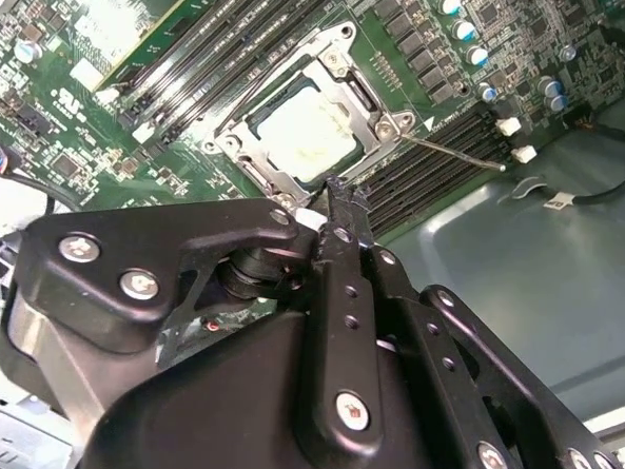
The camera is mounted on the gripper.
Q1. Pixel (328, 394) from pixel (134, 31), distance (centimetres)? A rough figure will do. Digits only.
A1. 20

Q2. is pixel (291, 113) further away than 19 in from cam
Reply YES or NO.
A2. NO

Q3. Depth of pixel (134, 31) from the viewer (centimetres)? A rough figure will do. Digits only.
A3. 20

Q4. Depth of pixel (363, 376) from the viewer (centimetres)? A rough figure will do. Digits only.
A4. 7

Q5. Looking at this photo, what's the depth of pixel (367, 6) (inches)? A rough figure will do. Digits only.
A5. 8

